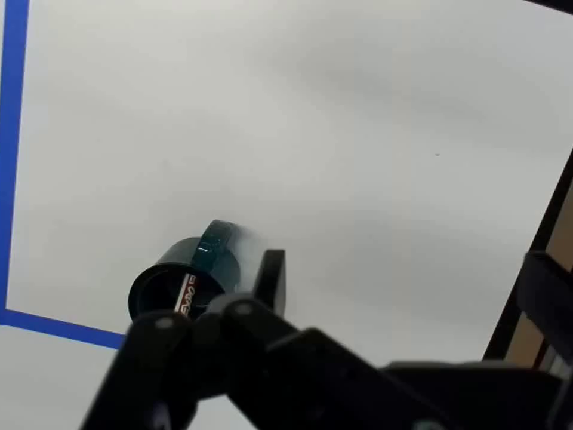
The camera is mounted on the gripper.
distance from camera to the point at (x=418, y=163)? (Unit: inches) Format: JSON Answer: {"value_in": 19.0}
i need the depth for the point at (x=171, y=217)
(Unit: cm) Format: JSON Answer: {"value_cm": 52.4}
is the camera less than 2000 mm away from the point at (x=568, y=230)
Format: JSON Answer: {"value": true}
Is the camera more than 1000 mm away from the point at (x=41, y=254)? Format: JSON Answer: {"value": false}
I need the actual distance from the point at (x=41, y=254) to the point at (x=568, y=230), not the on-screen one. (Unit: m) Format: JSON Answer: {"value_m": 1.404}
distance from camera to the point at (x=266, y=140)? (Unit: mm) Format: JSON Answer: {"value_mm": 488}
